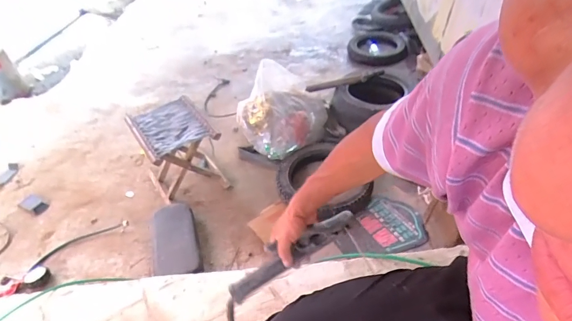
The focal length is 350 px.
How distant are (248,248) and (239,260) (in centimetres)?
5.3

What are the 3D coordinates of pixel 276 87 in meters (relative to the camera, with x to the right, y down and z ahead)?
(-0.041, -0.316, 1.499)

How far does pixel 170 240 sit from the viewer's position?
1.167 meters

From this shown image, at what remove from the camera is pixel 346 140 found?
0.571 m

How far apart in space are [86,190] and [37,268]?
1.266 ft

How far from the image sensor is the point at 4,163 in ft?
5.358

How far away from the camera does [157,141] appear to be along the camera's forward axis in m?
1.198

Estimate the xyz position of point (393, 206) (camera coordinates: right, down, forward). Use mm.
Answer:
(395, 169, 1272)

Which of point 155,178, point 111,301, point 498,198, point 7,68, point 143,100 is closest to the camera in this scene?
point 498,198

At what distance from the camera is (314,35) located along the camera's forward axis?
228.5 centimetres

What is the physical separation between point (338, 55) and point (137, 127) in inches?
55.60

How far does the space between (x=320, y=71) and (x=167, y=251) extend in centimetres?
133.6

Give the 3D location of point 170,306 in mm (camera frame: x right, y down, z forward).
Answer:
(-287, 362, 859)

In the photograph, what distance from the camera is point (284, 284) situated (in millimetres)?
790

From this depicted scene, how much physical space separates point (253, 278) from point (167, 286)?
1.087ft

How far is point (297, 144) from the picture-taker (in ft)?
4.628

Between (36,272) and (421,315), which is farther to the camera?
(36,272)

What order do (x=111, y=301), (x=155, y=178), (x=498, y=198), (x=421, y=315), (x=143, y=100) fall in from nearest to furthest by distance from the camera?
(x=498, y=198), (x=421, y=315), (x=111, y=301), (x=155, y=178), (x=143, y=100)

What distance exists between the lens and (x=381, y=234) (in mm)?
1211

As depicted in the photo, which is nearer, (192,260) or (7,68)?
(192,260)

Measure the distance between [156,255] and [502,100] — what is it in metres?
1.123

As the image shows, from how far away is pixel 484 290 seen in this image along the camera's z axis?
279 mm

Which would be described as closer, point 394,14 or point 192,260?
point 192,260
